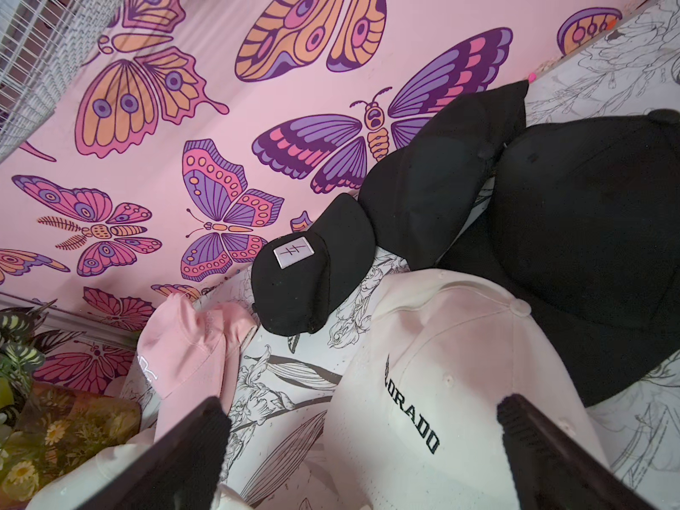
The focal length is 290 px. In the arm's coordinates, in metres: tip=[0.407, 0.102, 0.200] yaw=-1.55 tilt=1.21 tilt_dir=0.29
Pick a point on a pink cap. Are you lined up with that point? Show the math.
Pink cap: at (188, 347)
Where the gripper would land if it went straight down: (481, 450)
Offset right in the image ≈ -0.371 m
Offset up in the image ≈ 0.129 m
Image right, in the arm's axes = (cos(yaw), sin(yaw)) = (cos(-1.55), sin(-1.55)) = (0.021, -1.000)
Image up, in the arm's axes = (-sin(yaw), cos(yaw)) = (1.000, 0.021)
Move = offset right × image right + offset up × image up = -0.371 × (0.021, -1.000) + 0.129 × (1.000, 0.021) = (0.121, 0.374) m
New position = tip + move = (0.407, 0.102) + (0.121, 0.374) = (0.528, 0.476) m
Distance to move = √(0.121² + 0.374²) = 0.393 m
Lined up (within 0.02 m)? 0.393 ≥ 0.02, so no
